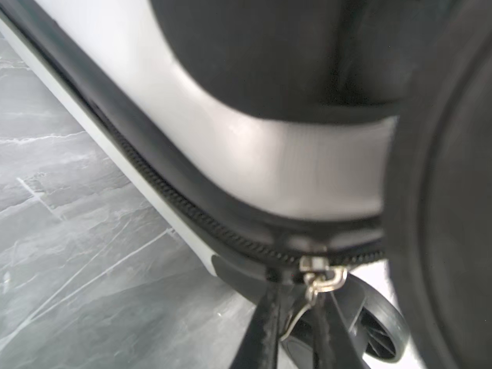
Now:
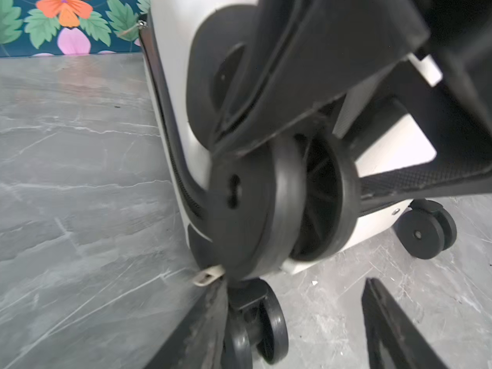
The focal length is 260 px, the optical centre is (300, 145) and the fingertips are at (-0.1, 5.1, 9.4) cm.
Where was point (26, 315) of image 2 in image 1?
out of view
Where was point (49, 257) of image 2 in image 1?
[16, 226]
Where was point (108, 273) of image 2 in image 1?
[99, 237]
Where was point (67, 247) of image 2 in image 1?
[39, 211]
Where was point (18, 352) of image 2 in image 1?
out of view
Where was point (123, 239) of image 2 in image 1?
[112, 193]
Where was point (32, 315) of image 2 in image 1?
[4, 299]
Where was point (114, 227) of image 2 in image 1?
[97, 181]
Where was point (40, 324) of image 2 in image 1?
[17, 309]
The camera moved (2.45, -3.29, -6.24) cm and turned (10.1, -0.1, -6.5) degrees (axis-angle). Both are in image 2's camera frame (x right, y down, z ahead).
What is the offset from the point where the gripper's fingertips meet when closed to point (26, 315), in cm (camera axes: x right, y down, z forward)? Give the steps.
Match in image 1: out of view, so can't triangulate
Estimated depth ≈ 19.3 cm
Right of the camera ≈ -20.4 cm
Down from the camera ≈ 11.9 cm
From the fingertips = (right, down, depth) - fingertips = (-20.4, 11.9, 19.3) - (-0.1, 5.1, 9.4) = (-20.3, 6.8, 9.9) cm
If I closed now, would that point be between the fingertips? no
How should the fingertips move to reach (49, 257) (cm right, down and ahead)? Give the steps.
Match in image 1: (16, 226)
Lens distortion: small
Corrected for the turn = (16, 226) rotated by (-10.1, 0.1, 6.5) degrees = (-11, 243)
Shift in x = -11 - 49 = -60 px
Pixels from centre = -11 - 300 = -311 px
Depth = (focal length × move right - pixels from centre × move ahead) / shift = (260 × 2.45 - (-311) × (-6.24)) / (-60) = (637 - 1940.64) / (-60) = -1303.64 / (-60) = 21.7 cm
Right of the camera ≈ -21.0 cm
Down from the camera ≈ 8.7 cm
From the fingertips = (right, down, depth) - fingertips = (-21.0, 8.7, 21.7) - (-0.1, 5.1, 9.4) = (-20.9, 3.6, 12.3) cm
If I closed now, would that point be between the fingertips? no
